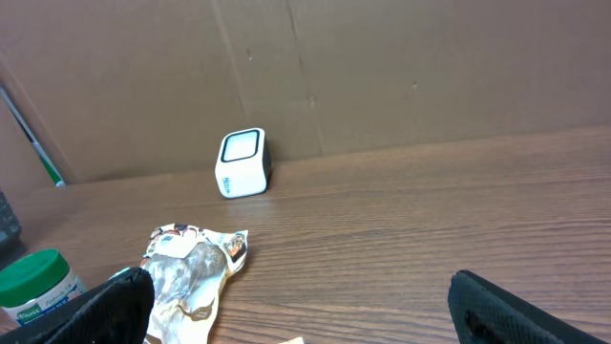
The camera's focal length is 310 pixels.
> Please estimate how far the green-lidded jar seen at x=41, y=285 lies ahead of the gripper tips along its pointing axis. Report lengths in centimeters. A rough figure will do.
about 17 centimeters
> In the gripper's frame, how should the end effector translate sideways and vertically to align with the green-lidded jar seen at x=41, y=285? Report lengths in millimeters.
281 millimeters to the left, 177 millimeters down
